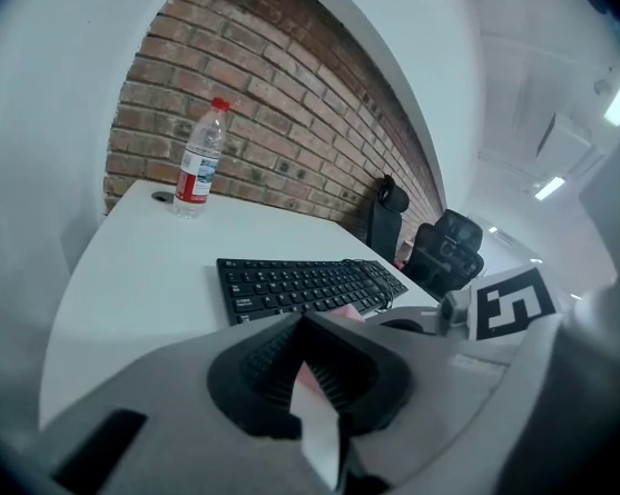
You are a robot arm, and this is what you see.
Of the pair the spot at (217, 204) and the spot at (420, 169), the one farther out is the spot at (420, 169).
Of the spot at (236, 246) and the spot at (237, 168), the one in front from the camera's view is the spot at (236, 246).
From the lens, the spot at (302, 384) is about 0.15 metres away.
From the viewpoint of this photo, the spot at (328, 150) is 0.59 metres away.
